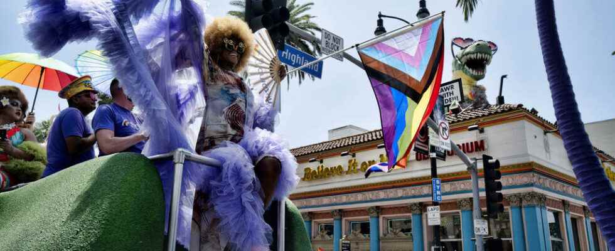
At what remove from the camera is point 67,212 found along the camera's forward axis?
1808mm

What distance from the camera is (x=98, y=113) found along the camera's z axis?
2.62 m

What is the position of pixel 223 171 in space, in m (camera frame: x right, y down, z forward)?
(-0.44, 0.24, 2.34)

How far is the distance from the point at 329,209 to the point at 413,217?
5.13 metres

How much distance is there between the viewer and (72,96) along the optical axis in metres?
3.20

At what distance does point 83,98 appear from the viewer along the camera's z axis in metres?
3.20

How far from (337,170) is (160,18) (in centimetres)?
2113

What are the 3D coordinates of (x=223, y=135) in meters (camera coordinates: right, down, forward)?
(-0.50, 0.06, 2.67)

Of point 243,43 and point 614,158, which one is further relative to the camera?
point 614,158

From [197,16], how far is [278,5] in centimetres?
311

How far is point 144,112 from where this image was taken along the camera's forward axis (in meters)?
2.15

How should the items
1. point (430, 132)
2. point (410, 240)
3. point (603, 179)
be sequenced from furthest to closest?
point (410, 240) > point (430, 132) > point (603, 179)

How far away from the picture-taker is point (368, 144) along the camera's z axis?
2205cm

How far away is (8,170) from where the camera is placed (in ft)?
9.64

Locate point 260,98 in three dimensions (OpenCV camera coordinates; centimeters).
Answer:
(-34, -19, 325)

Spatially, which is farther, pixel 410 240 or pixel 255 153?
pixel 410 240

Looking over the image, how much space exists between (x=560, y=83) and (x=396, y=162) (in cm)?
231

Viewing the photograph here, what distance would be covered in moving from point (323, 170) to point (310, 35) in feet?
53.5

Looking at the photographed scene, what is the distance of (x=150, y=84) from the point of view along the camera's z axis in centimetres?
214

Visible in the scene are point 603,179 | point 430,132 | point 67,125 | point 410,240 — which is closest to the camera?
point 67,125

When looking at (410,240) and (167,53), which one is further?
(410,240)

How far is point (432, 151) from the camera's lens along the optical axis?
37.8 ft

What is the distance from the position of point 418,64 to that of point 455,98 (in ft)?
32.9
